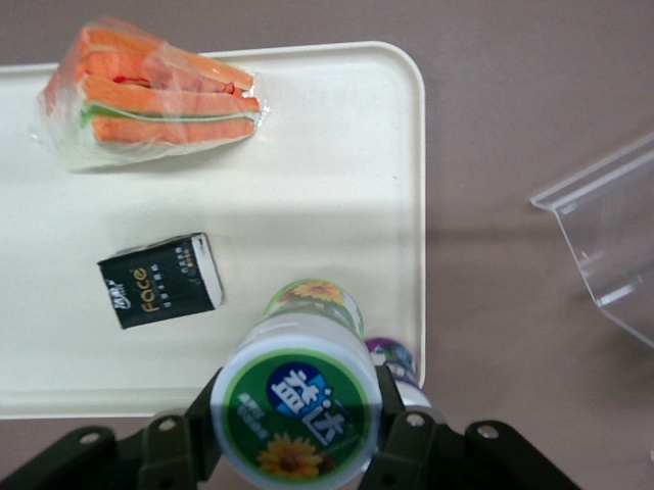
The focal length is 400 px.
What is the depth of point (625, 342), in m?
0.297
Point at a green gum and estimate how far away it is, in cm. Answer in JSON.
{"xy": [296, 414], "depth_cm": 12.0}
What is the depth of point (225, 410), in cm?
12.0
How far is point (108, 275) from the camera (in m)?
0.271
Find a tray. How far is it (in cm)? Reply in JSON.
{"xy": [337, 143], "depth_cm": 27.3}
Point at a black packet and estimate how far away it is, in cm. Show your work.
Position in the image: (161, 281)
Edges: (110, 297), (215, 267)
Span in pixels = sqrt((215 - 110)^2 + (297 - 267)^2) = 109 px
Physical span: about 7.4 cm
Distance = focal length * physical span / span in pixels = 400 * 7.4 / 109 = 27.2 cm
